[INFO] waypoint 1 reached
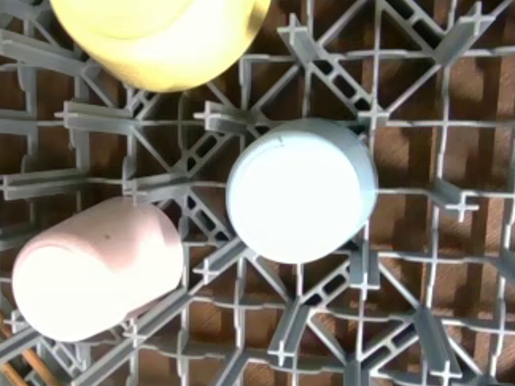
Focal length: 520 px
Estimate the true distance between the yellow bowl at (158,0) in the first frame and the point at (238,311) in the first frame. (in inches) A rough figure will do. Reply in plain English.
A string stretched from the yellow bowl at (158,0) in the first frame to the point at (238,311) in the first frame would measure 8 inches.

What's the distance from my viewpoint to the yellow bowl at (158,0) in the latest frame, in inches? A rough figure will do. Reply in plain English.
Measured from the camera, the yellow bowl at (158,0) in the latest frame is 9 inches away.

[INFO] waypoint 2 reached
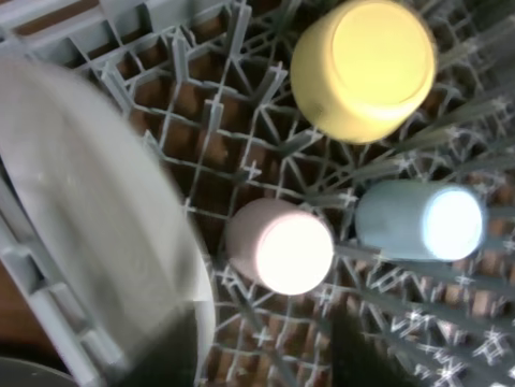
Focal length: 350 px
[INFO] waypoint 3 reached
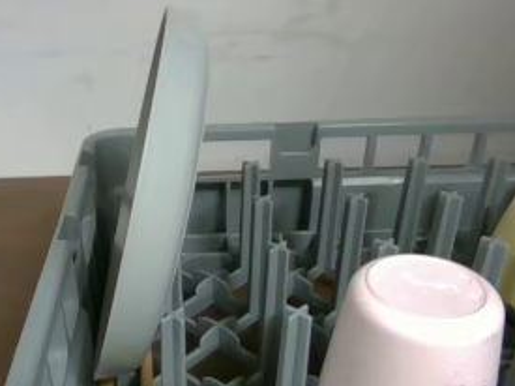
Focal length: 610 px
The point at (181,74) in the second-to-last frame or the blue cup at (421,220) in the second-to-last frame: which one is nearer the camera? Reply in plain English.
Comparing the point at (181,74) in the second-to-last frame and the blue cup at (421,220) in the second-to-last frame, the smaller distance from the camera belongs to the blue cup at (421,220) in the second-to-last frame.

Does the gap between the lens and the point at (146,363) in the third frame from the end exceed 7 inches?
Yes

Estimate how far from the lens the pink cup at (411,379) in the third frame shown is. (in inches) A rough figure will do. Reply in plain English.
Along the camera's viewing axis, the pink cup at (411,379) in the third frame shown is 9 inches out.

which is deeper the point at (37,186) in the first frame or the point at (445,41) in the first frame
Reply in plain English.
Checking the point at (37,186) in the first frame against the point at (445,41) in the first frame, the farther from the camera turns out to be the point at (37,186) in the first frame.

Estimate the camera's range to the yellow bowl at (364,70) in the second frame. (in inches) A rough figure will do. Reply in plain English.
From where the picture was taken, the yellow bowl at (364,70) in the second frame is about 11 inches away.

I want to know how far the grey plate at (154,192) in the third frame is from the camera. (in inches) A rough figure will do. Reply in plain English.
Along the camera's viewing axis, the grey plate at (154,192) in the third frame is 9 inches out.

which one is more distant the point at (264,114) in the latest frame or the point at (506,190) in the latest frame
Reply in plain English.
Of the point at (264,114) in the latest frame and the point at (506,190) in the latest frame, the one farther from the camera is the point at (264,114) in the latest frame.

